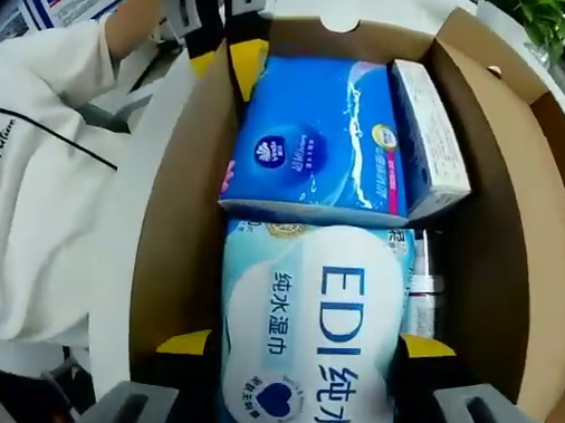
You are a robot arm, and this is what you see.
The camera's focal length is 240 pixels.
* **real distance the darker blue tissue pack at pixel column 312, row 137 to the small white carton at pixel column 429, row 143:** 65 millimetres
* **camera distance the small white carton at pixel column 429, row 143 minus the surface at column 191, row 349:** 28 millimetres
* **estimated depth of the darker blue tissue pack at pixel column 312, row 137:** 119 millimetres
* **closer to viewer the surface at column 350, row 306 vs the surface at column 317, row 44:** The surface at column 350, row 306
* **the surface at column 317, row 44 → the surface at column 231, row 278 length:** 171 millimetres
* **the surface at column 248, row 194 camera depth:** 112 millimetres
